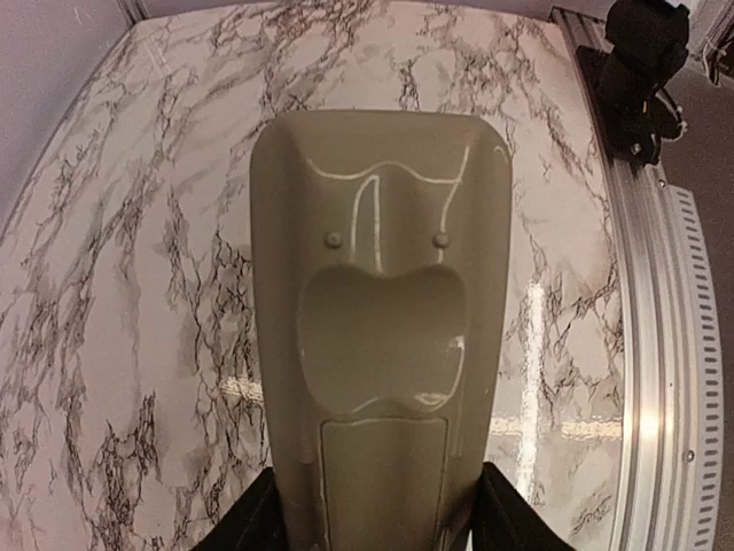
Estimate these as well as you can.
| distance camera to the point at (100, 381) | 27.8 centimetres |
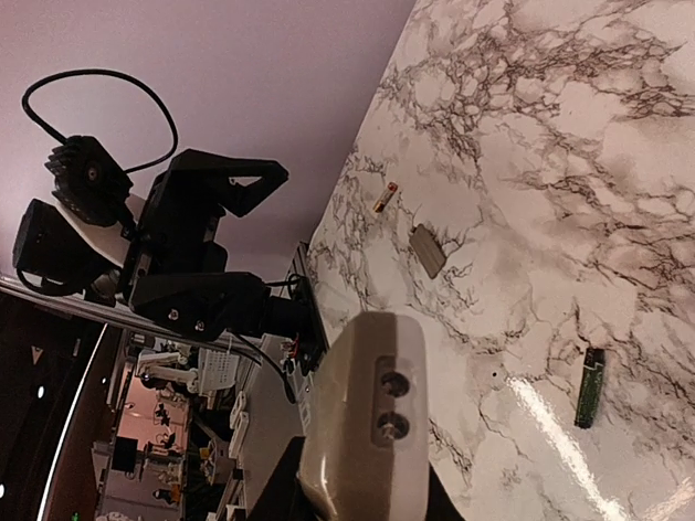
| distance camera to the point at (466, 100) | 34.6 centimetres |
